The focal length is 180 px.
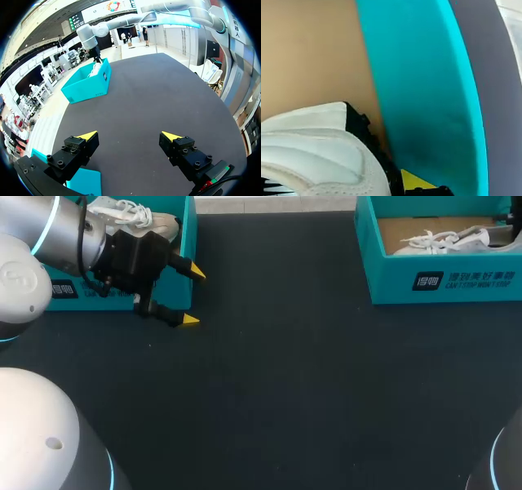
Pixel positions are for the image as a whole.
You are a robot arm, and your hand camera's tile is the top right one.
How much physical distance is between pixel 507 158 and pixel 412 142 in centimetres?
26.0

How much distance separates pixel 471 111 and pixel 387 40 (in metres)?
0.095

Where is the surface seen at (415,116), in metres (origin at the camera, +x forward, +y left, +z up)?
(0.131, -0.017, -0.013)

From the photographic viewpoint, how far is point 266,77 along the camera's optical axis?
16.2cm

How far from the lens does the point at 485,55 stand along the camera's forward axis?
27.8cm

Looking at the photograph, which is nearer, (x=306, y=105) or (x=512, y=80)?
(x=306, y=105)

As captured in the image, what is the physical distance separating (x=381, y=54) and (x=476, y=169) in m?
0.126

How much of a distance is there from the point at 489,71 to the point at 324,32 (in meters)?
0.264

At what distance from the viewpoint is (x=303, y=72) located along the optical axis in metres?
0.176

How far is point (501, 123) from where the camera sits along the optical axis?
278mm

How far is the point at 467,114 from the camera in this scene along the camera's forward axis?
0.079 m

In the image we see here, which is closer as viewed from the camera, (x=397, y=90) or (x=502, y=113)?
(x=397, y=90)

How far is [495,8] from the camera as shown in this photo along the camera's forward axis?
315mm

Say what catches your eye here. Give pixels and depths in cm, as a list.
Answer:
- shoebox (416, 48): 10.8 cm

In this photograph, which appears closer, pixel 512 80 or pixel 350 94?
pixel 350 94

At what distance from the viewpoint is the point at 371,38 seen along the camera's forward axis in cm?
18.1

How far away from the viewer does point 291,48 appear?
0.173 metres

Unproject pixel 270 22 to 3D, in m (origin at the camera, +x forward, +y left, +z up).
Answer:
(0.165, 0.142, 0.092)
